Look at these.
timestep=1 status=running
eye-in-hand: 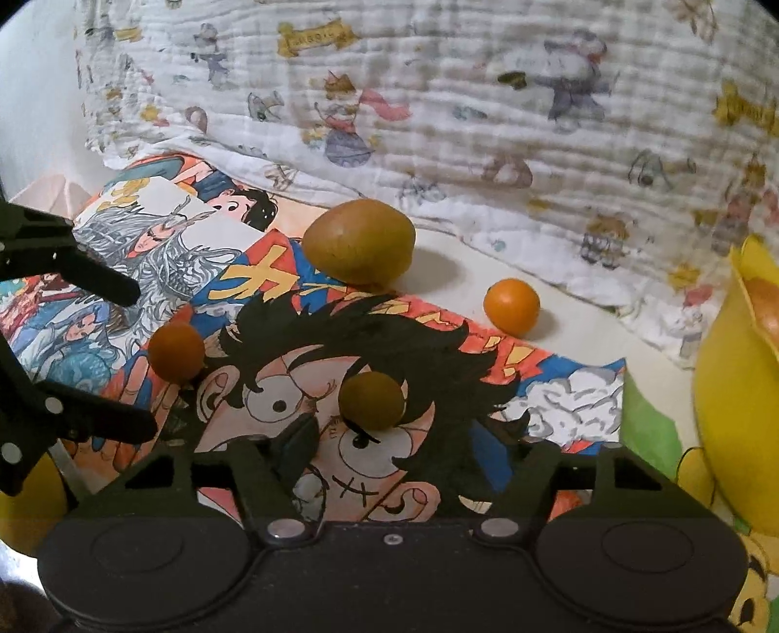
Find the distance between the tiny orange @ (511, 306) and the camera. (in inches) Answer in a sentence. That's 8.1 in.
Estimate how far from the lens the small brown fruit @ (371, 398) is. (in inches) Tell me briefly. 6.2 in or so.
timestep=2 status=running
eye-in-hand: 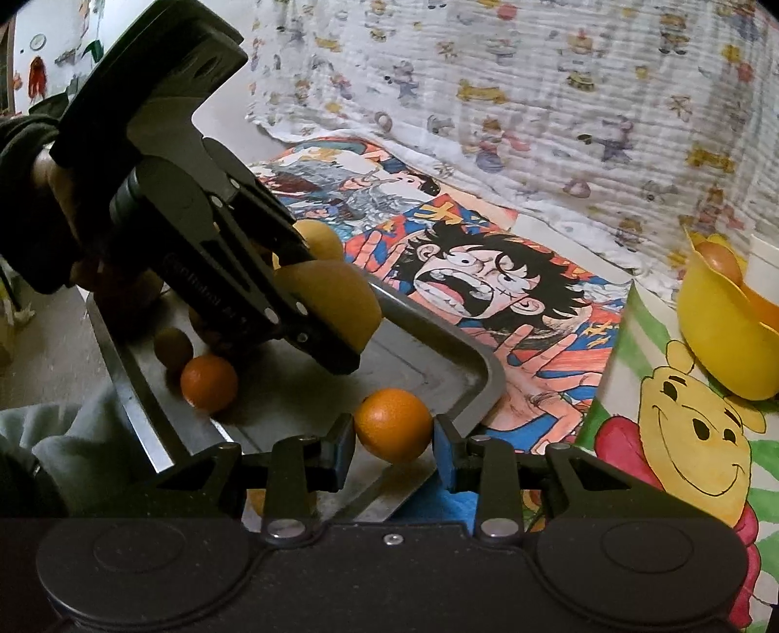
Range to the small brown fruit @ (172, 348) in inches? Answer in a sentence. That's 7.6 in.
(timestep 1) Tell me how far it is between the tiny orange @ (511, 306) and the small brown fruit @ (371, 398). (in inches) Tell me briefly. Just about 4.0 in.
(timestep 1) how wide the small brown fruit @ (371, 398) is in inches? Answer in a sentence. It measures about 1.2 in.
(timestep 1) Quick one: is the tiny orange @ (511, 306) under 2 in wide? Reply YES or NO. YES
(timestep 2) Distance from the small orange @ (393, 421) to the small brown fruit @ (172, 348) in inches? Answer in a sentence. They're about 5.8 in apart.
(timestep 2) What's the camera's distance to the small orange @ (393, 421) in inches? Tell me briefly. Estimated at 5.5 in.
